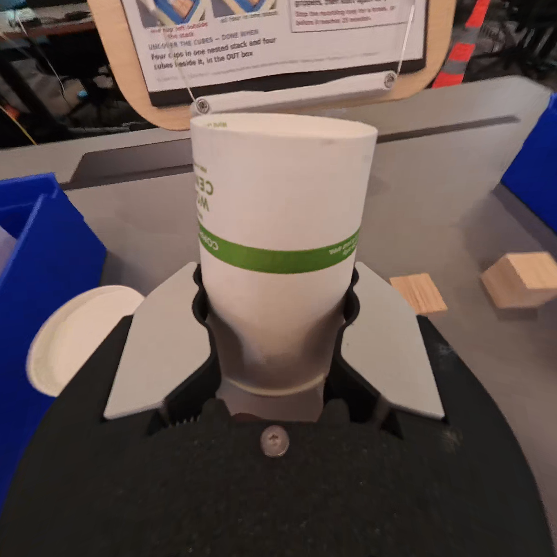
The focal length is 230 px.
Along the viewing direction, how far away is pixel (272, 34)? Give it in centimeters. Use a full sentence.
From where the picture was taken, pixel (272, 34) is about 21.8 centimeters away.

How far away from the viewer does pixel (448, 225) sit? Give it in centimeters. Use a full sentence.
Pixel (448, 225) appears at a camera distance of 30.3 centimeters.

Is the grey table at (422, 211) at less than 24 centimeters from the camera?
no

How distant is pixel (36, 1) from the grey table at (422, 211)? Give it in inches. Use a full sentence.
The distance of the grey table at (422, 211) from pixel (36, 1) is about 128.1 inches.

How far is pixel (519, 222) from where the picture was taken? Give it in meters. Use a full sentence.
The depth of pixel (519, 222) is 0.297 meters.

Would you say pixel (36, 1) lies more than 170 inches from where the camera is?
no

